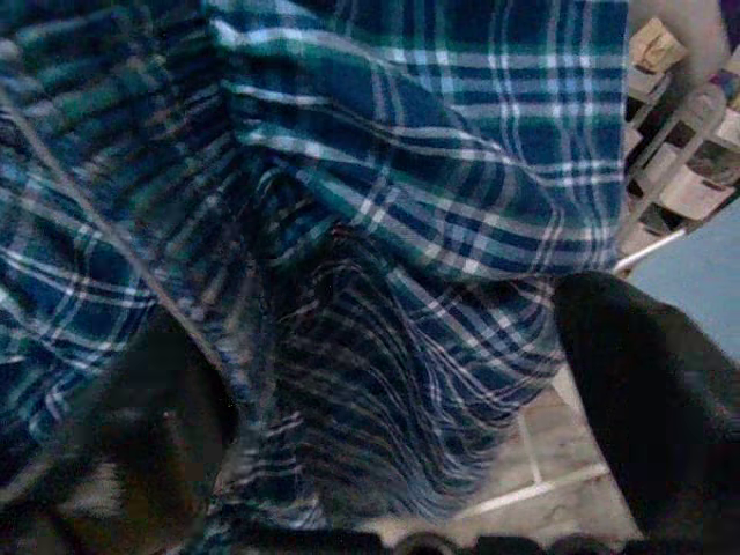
the spot at (554, 250) z distance from camera - 99 mm
viewer distance to the spot at (656, 371) - 69 mm
camera range to the spot at (332, 532) - 64 mm
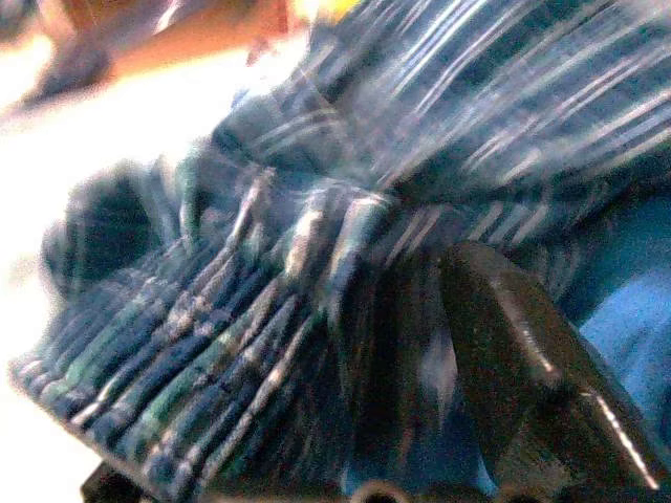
the spot at (500, 357) z distance from camera - 69 mm
viewer distance to the spot at (468, 288) - 77 mm
camera range to the spot at (500, 403) - 70 mm
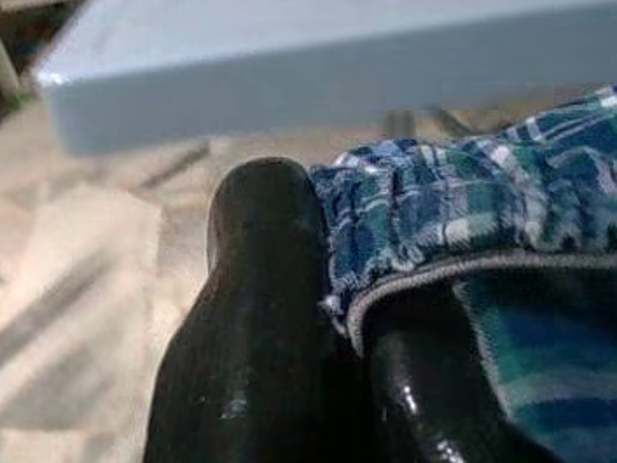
the spot at (116, 418) z distance from camera - 1107 mm
viewer distance to the spot at (352, 343) - 66 mm
camera range to the spot at (539, 254) - 73 mm
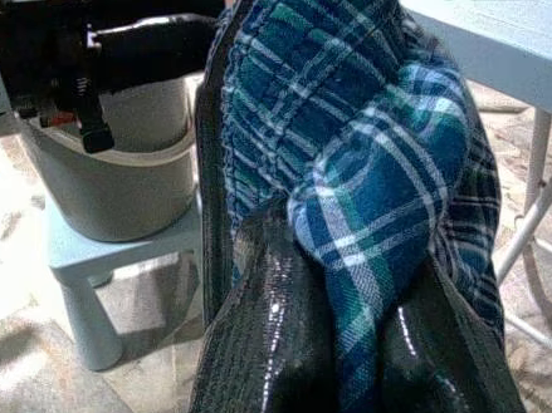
the spot at (230, 136) z distance from camera - 110 mm
viewer distance to the spot at (113, 316) - 1103 mm
camera range to the spot at (480, 40) - 400 mm
